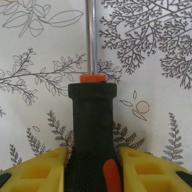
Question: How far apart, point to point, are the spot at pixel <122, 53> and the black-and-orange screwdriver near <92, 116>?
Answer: 4.0 cm.

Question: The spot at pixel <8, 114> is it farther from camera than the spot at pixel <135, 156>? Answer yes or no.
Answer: Yes.

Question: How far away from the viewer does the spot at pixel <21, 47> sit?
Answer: 9.4 cm.

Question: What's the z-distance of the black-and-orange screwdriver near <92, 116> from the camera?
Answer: 7.6 cm.

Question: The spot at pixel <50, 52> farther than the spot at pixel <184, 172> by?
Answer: 3.0 cm.

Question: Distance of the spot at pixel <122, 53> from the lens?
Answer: 8.8 cm.

